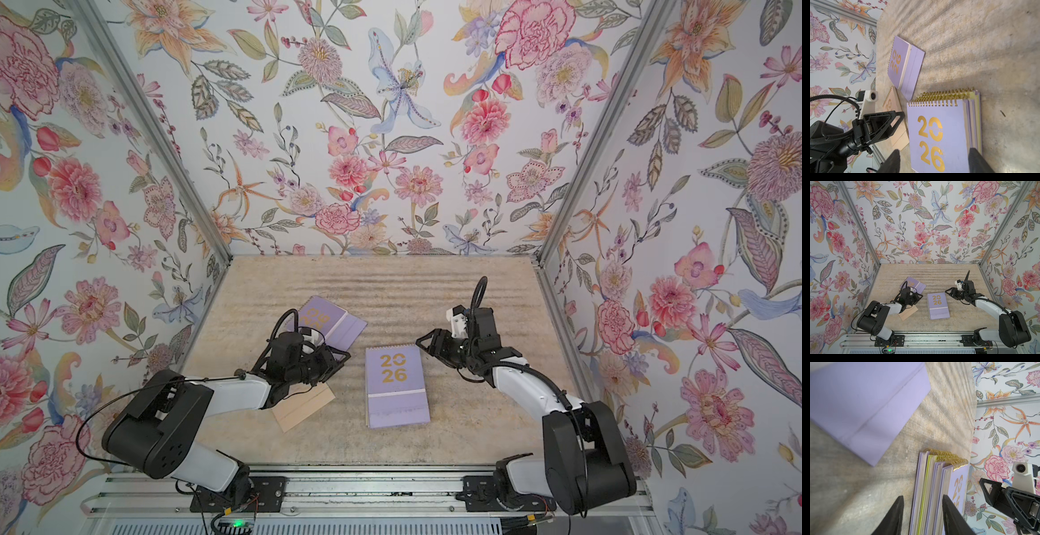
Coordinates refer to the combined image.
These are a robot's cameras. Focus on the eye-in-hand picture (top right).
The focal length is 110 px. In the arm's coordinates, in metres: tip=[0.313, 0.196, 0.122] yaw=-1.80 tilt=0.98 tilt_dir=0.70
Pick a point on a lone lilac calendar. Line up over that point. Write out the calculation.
Lone lilac calendar: pixel (900, 62)
Going straight down, the gripper lands at: (989, 133)
Gap right in the picture ≈ -0.284 m
Gap up in the picture ≈ 0.167 m
Picture right, in the arm's axes = (cos(yaw), sin(yaw)) = (cos(-1.80), sin(-1.80)) = (-0.227, -0.974)
Picture up, in the arm's axes = (-sin(yaw), cos(yaw)) = (0.974, -0.227)
Move = gap right * picture right + gap up * picture up = -0.284 * (-0.227, -0.974) + 0.167 * (0.974, -0.227) = (0.227, 0.239) m
New position = tip + move = (0.313, 0.196) + (0.227, 0.239) = (0.540, 0.435) m
Length of the move = sqrt(0.227^2 + 0.239^2) = 0.330 m
Lined up already (within 0.02 m)? 0.330 >= 0.02, so no
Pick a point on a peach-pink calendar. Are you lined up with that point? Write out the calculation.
Peach-pink calendar: pixel (891, 101)
Going straight down, the gripper lands at: (989, 133)
Gap right in the picture ≈ -0.368 m
Gap up in the picture ≈ 0.040 m
Picture right, in the arm's axes = (cos(yaw), sin(yaw)) = (cos(-1.80), sin(-1.80)) = (-0.227, -0.974)
Picture up, in the arm's axes = (-sin(yaw), cos(yaw)) = (0.974, -0.227)
Move = gap right * picture right + gap up * picture up = -0.368 * (-0.227, -0.974) + 0.040 * (0.974, -0.227) = (0.122, 0.349) m
New position = tip + move = (0.313, 0.196) + (0.122, 0.349) = (0.435, 0.545) m
Length of the move = sqrt(0.122^2 + 0.349^2) = 0.370 m
Lined up (within 0.02 m)? 0.370 >= 0.02, so no
